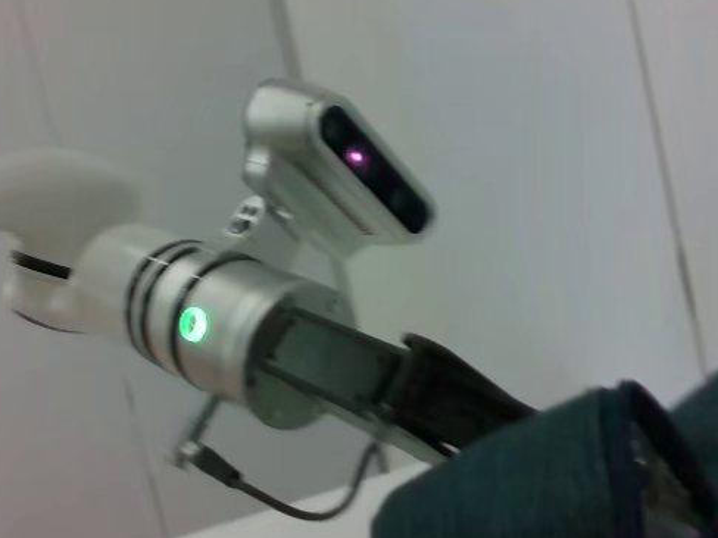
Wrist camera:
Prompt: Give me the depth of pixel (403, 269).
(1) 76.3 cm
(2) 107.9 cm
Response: (2)

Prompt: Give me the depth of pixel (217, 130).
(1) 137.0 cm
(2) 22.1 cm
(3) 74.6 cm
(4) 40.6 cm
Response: (1)

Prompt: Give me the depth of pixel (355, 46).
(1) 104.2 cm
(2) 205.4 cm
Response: (1)

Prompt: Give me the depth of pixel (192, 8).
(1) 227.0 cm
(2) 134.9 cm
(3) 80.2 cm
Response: (2)

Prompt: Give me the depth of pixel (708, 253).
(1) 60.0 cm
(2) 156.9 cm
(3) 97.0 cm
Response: (1)

